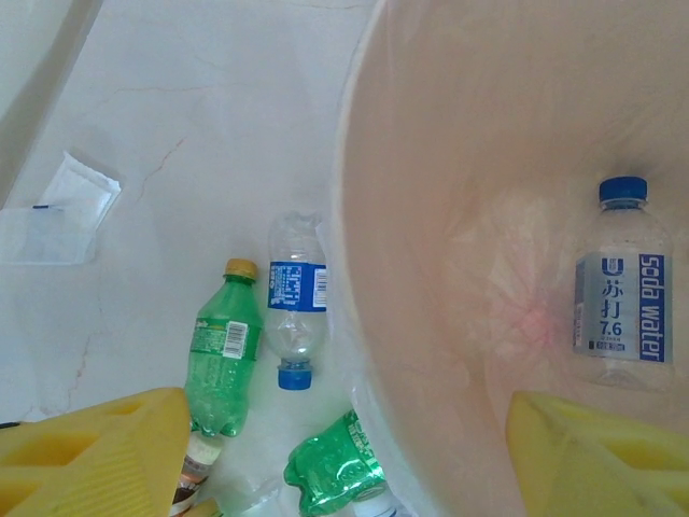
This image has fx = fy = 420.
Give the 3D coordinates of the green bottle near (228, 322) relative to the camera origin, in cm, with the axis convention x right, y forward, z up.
(-10.0, 37.4, -5.7)
